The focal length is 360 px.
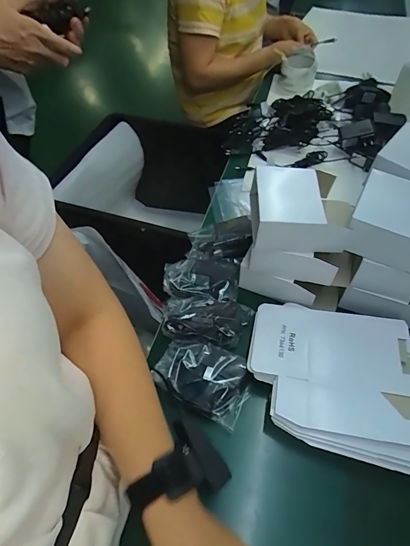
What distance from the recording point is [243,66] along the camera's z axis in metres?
1.019

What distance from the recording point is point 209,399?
449 millimetres

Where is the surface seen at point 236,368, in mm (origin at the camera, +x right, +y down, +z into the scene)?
(40, 121, 452)

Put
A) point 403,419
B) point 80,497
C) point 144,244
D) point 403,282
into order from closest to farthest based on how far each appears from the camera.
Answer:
point 80,497 → point 403,419 → point 403,282 → point 144,244

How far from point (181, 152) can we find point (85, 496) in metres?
0.923

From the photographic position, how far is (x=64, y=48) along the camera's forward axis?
0.523m

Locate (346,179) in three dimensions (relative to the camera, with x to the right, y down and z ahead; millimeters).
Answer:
(304, -200, 771)

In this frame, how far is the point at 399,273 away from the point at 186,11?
82.0 cm

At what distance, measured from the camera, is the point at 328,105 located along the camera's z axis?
812 millimetres

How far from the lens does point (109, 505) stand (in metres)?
0.304

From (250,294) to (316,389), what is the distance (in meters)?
0.187

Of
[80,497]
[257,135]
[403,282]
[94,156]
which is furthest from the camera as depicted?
[94,156]

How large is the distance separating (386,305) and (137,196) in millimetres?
968

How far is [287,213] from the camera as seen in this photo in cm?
43.6

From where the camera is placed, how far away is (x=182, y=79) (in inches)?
40.85

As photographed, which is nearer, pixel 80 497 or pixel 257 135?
pixel 80 497

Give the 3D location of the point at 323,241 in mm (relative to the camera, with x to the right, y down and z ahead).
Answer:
(147, -40, 447)

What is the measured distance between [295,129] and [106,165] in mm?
691

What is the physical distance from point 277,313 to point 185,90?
82.9 cm

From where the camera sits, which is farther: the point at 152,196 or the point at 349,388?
the point at 152,196

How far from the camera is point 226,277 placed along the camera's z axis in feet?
1.774

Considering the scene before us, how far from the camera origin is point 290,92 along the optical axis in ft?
3.065
